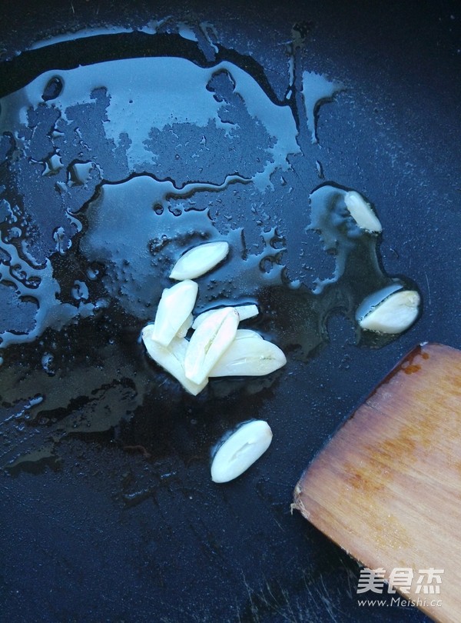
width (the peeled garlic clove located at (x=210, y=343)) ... 1 cm
